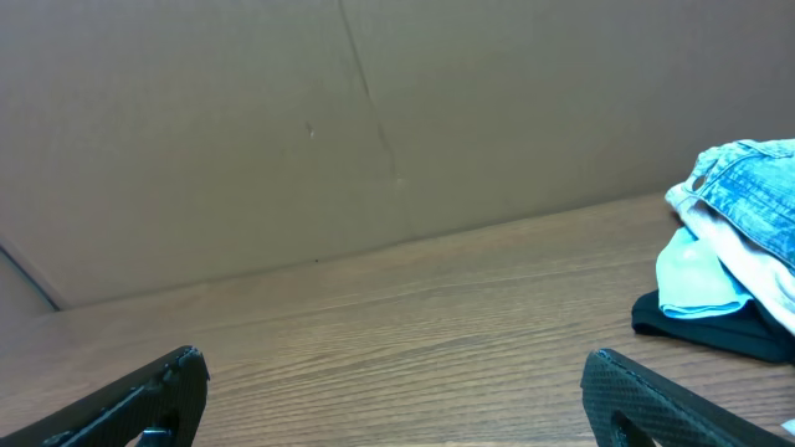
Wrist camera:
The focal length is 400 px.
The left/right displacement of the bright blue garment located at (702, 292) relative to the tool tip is 10 in to the right.
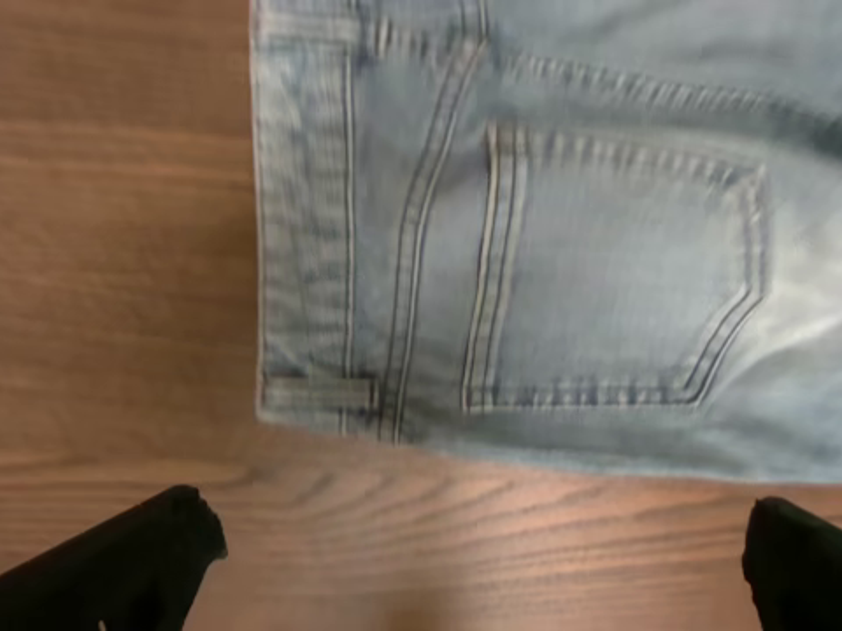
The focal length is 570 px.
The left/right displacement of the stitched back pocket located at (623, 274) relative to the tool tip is 3 in to the right.
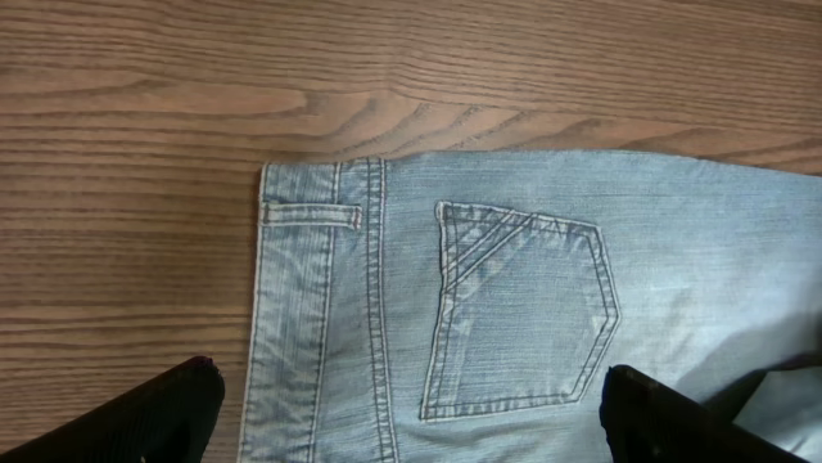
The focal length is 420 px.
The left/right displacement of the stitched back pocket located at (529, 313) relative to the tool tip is 3 in to the right.
